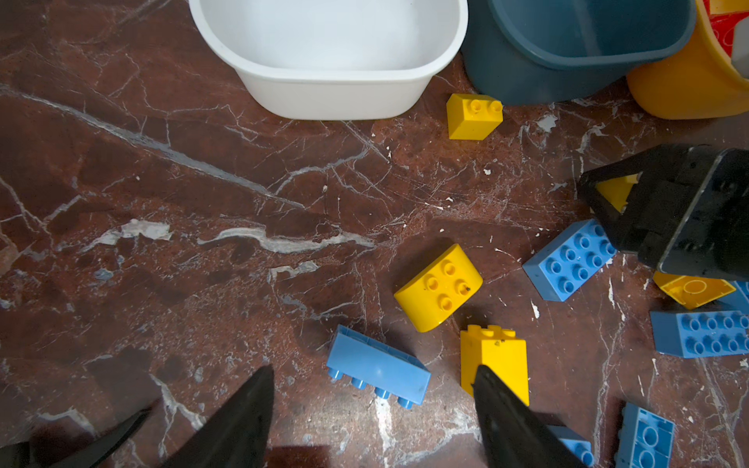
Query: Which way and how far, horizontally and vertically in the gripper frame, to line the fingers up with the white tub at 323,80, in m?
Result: left: 0.025 metres, up: 0.093 metres
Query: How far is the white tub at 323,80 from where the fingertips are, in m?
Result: 0.144 metres
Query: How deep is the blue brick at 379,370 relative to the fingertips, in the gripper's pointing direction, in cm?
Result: 4.8 centimetres
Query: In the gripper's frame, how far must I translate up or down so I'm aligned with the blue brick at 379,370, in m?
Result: down: 0.055 metres
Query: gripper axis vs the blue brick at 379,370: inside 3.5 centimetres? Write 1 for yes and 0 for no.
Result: 0
